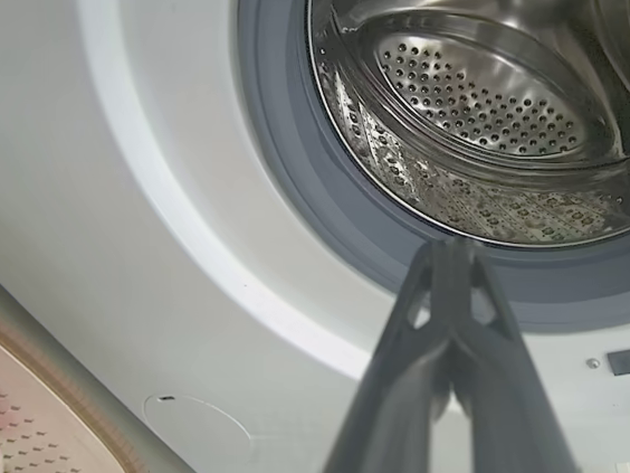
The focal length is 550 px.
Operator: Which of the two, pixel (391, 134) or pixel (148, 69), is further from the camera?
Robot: pixel (391, 134)
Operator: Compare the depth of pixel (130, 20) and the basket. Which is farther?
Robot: the basket
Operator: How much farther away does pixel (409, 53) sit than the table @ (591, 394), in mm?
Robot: This photo doesn't show any table.
